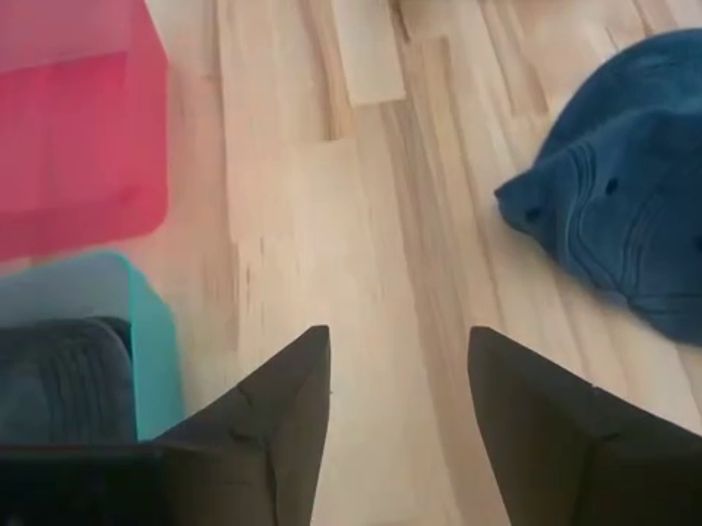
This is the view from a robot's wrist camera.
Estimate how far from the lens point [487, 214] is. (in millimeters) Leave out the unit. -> 308
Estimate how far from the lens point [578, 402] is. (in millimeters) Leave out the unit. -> 70
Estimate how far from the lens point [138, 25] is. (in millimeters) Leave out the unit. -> 327
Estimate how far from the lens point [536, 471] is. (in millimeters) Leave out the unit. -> 75
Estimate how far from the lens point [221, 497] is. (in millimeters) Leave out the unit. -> 41
